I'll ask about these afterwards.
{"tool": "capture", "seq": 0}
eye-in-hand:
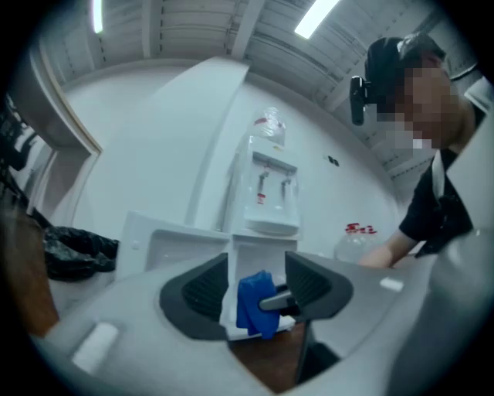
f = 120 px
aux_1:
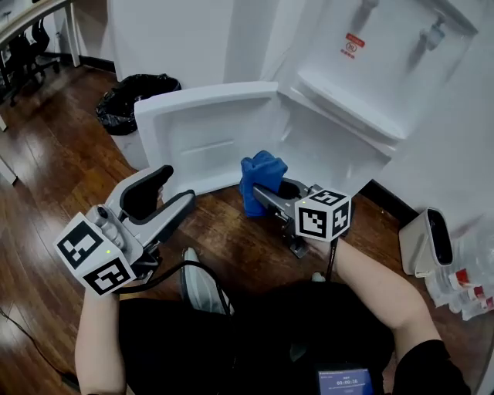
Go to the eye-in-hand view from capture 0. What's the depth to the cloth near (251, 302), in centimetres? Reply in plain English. Seen from the camera, the cloth near (251, 302) lies at a depth of 19.0 cm.
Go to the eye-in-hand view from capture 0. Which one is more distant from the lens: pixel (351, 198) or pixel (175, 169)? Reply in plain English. Of pixel (351, 198) and pixel (175, 169), the camera is farther from pixel (351, 198).
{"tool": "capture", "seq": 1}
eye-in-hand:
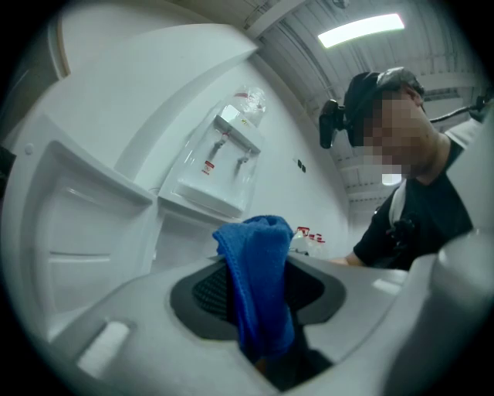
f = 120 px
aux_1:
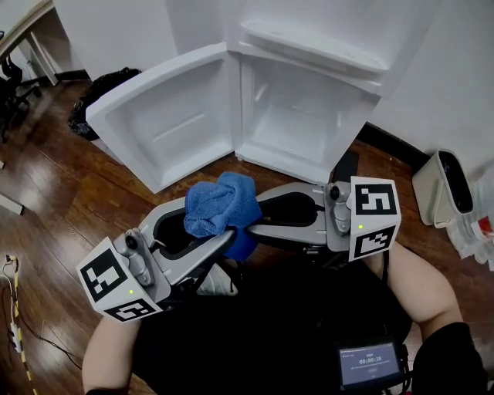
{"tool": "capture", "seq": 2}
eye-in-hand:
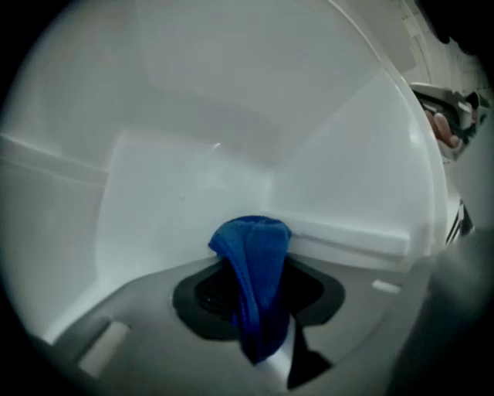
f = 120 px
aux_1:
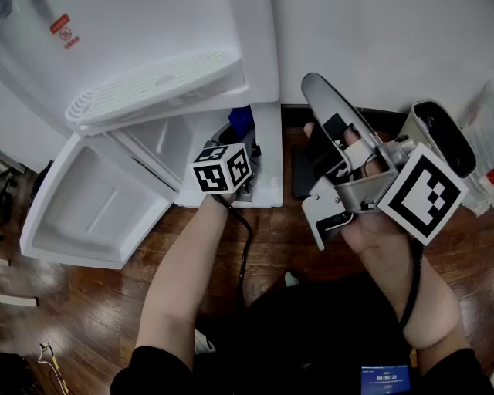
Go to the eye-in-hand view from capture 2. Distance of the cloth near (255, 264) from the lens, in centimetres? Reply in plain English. The range from the camera to the cloth near (255, 264) is 8.8 cm.
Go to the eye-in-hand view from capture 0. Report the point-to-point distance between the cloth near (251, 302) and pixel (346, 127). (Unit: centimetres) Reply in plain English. Going straight from the cloth near (251, 302) to pixel (346, 127) covers 354.1 cm.
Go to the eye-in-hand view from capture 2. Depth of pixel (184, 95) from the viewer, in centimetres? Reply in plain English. The distance between the lens and pixel (184, 95) is 9.6 cm.
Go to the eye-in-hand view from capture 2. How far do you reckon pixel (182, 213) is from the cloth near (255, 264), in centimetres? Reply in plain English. The real-world distance between pixel (182, 213) and the cloth near (255, 264) is approximately 9.7 cm.
